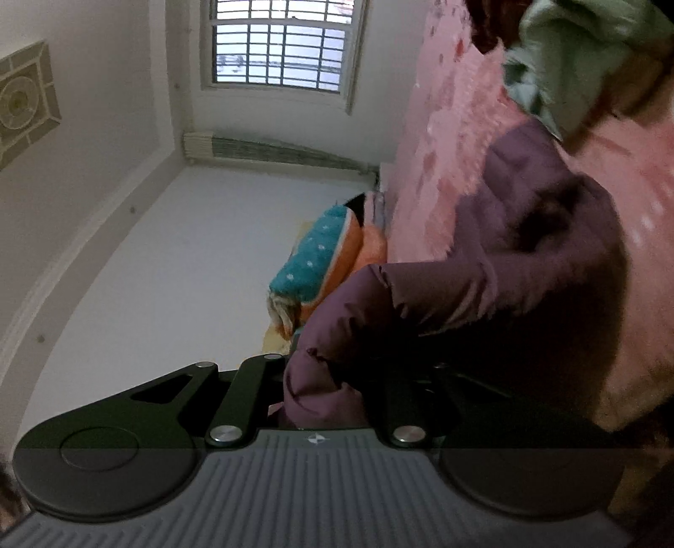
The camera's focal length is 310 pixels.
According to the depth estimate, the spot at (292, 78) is 2.48 m from the camera.
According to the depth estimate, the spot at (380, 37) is 2.02 m from the camera.
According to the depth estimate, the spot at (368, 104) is 2.51 m from the camera.
